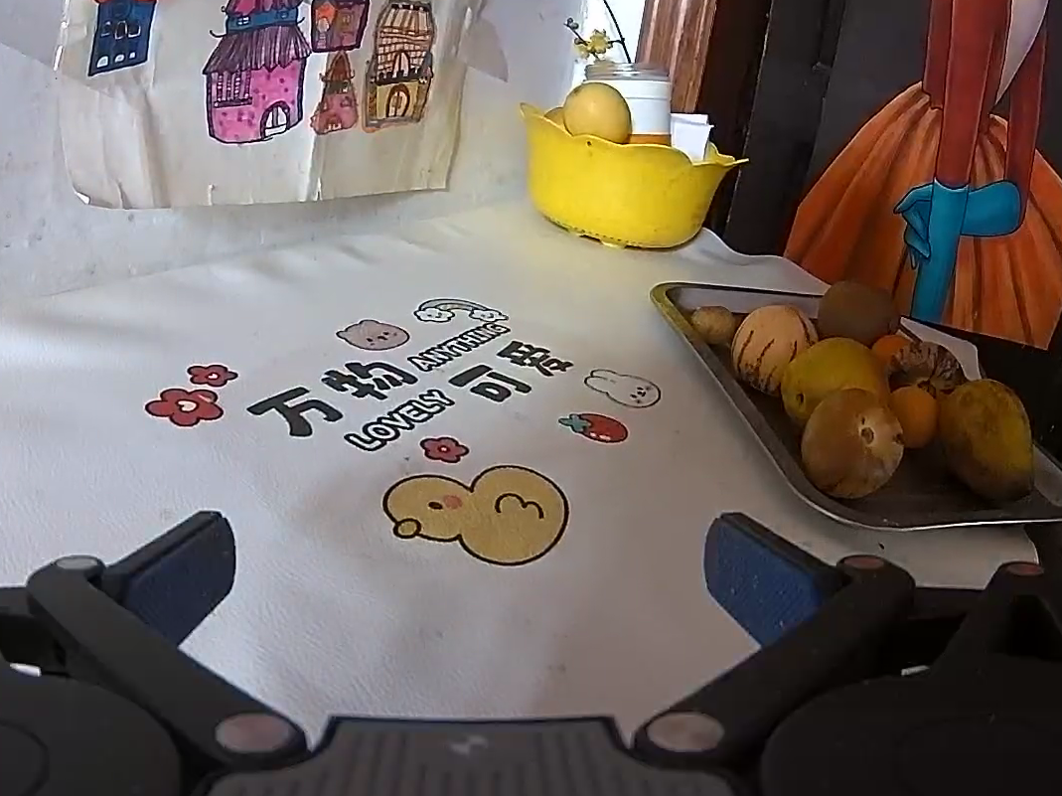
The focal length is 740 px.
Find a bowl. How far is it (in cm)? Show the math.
Location: (625, 196)
Edges: (527, 164), (708, 206)
Size in pixels = √((708 − 527)² + (206 − 164)²) = 186 px
Real size ≈ 16.5 cm
Distance = focal length × real size / size in pixels = 740 × 16.5 / 186 = 65.6 cm
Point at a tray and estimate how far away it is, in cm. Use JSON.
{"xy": [923, 496], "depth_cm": 30.5}
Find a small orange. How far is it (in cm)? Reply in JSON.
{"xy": [918, 411], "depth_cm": 33.6}
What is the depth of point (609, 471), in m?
0.30
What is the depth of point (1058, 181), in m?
0.89
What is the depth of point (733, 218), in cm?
94.3
